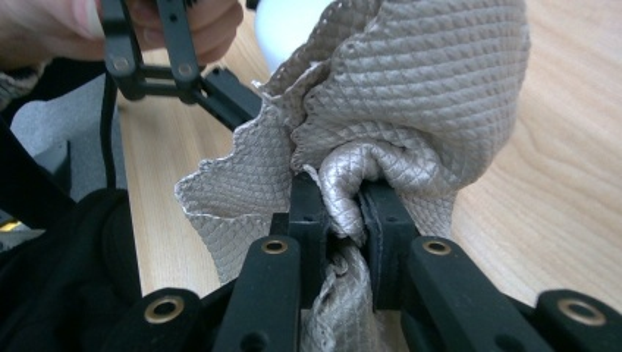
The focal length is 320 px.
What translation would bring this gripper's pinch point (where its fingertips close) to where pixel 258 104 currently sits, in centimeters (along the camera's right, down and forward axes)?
(-2.8, -3.3, 0.6)

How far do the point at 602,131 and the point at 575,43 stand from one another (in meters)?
0.081

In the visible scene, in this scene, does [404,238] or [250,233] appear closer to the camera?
[404,238]

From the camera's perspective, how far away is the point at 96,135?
1368 millimetres

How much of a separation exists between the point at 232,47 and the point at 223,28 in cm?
15.4

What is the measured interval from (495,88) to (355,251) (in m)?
0.054

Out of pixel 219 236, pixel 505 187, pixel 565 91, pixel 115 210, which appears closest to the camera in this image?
pixel 219 236

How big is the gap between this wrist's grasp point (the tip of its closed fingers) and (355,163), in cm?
2.4

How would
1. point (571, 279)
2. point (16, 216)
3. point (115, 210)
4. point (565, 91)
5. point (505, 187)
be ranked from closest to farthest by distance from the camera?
point (571, 279), point (505, 187), point (565, 91), point (115, 210), point (16, 216)

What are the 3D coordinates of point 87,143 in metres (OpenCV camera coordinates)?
(-0.954, -0.139, 1.353)

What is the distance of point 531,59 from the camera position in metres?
0.225

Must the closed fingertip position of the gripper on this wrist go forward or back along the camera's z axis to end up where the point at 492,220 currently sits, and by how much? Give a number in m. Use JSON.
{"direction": "forward", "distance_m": 0.059}

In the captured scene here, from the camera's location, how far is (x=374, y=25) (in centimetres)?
7.3

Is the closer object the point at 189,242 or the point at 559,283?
the point at 559,283

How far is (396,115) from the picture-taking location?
82 millimetres

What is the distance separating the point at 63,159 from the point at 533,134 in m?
1.583

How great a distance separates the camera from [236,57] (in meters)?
0.313

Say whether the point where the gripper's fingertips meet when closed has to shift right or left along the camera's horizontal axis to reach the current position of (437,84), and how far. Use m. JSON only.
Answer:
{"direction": "right", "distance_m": 0.022}

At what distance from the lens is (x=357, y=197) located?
0.308 ft

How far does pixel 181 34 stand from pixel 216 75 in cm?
2.0

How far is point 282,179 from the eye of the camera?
104 mm

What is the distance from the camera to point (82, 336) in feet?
0.741

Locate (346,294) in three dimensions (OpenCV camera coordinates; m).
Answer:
(0.009, 0.030, 0.081)

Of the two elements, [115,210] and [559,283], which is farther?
[115,210]

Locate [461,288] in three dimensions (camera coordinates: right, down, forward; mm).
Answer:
(27, 20, 57)

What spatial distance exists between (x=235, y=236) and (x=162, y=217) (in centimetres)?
14.3

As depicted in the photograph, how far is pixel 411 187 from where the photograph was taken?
96 millimetres
